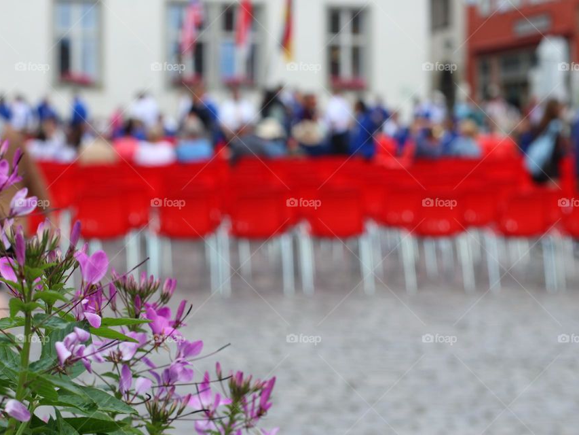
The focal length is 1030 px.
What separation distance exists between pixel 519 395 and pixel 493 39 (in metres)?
39.2

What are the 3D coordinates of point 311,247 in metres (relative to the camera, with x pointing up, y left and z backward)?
(-0.36, -0.26, -12.22)

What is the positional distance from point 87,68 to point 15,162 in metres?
27.3

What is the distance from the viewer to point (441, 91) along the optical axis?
1529 inches

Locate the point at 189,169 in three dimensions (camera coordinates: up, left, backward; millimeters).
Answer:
(506, 1055, -10923)

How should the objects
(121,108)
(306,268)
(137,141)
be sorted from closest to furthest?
(306,268)
(137,141)
(121,108)

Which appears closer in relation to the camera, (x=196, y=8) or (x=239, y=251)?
(x=239, y=251)

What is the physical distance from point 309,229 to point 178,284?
127 cm

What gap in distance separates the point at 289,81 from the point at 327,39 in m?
1.87

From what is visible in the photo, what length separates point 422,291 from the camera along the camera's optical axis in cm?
919

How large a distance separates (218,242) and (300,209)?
0.99 meters

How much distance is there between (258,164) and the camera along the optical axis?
39.7 feet

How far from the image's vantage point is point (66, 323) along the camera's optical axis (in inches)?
51.5

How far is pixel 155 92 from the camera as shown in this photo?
2818cm

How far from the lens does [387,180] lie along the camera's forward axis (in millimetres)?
10499

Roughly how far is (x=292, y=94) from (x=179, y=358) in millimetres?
21194

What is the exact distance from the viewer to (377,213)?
977 cm

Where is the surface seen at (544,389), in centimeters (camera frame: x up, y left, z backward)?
(-92, -137, -553)

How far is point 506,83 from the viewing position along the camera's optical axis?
4280 centimetres

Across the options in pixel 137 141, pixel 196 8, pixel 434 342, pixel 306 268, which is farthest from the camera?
pixel 196 8

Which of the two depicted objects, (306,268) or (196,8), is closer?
(306,268)

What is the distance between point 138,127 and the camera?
58.2 feet

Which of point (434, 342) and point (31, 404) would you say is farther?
point (434, 342)
